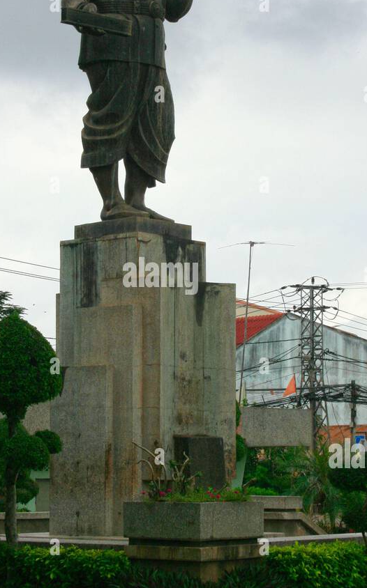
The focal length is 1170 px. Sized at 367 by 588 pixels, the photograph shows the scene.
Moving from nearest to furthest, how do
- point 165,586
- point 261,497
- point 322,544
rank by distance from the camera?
point 165,586 → point 322,544 → point 261,497

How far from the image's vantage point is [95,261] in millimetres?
14581

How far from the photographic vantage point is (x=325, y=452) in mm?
25384

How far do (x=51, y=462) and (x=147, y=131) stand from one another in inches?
174

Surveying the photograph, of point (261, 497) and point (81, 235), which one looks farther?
point (261, 497)

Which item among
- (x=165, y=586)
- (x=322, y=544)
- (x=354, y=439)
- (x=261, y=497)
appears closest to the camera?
(x=165, y=586)

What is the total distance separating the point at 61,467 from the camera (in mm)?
14299

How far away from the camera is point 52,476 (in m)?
14.4

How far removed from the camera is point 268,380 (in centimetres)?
5029

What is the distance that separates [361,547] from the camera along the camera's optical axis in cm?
1370

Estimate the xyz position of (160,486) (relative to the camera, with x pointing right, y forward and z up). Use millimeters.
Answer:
(-255, 13096, -2168)

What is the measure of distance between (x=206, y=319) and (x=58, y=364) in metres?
2.19

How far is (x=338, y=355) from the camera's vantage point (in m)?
48.4

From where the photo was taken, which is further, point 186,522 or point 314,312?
point 314,312

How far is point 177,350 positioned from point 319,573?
3.44 m

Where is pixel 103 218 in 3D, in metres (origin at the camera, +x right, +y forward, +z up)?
(-1.02, 14.89, 0.97)

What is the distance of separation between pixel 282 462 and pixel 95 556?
80.2 feet

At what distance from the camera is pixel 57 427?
14320 millimetres

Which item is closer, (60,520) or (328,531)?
(60,520)

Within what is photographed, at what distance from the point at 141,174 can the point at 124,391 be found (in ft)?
9.73

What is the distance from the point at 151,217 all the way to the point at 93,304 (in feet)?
4.46

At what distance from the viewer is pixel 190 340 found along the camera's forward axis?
576 inches

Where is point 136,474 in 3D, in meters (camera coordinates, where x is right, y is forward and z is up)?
(-0.56, 13.83, -2.15)
